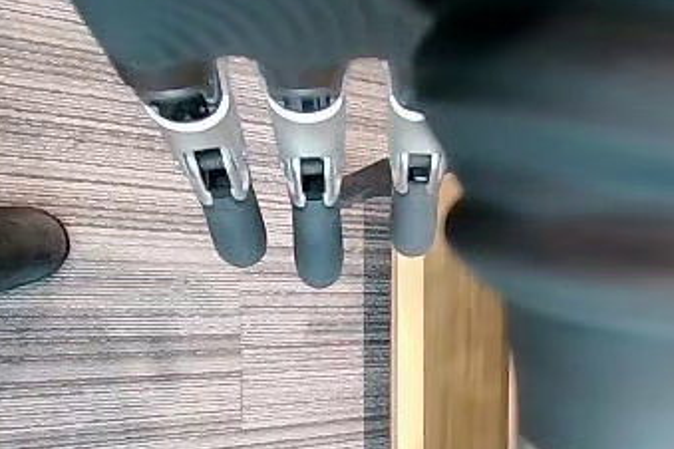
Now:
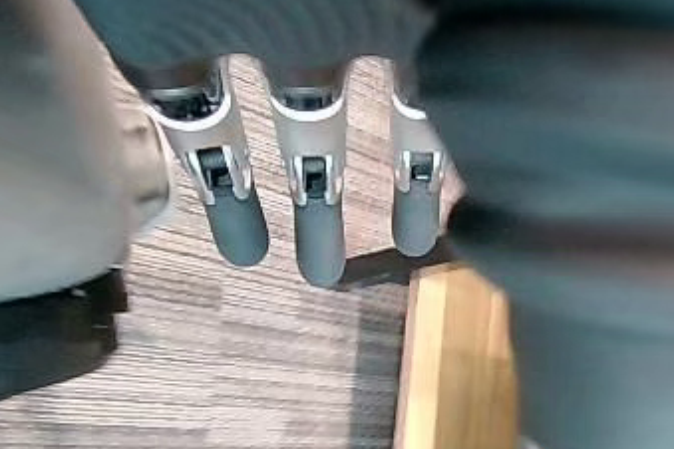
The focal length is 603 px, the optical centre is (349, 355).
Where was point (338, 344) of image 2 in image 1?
[359, 254]
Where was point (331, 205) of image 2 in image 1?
on the gripper
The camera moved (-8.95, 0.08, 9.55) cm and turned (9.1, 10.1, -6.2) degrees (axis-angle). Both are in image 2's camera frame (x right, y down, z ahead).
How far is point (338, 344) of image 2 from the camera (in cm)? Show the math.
Same point in image 1: (359, 254)
Lens distortion: small
Corrected for the turn = (359, 254) rotated by (-9.1, -10.1, 6.2) degrees = (258, 346)
Disparity in x = 258 - 338 = -80 px
Pixels from centre = 258 - 349 = -91 px
Depth = (focal length * move right - pixels from centre * move ahead) / disparity = (603 * (-8.95) - (-91) * 9.55) / (-80) = (-5396.85 - (-869.05)) / (-80) = -4527.8 / (-80) = 56.6 cm
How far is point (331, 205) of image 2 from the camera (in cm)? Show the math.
Same point in image 1: it moves with the camera, so can't triangulate
Depth by eye ≈ 15.1 cm
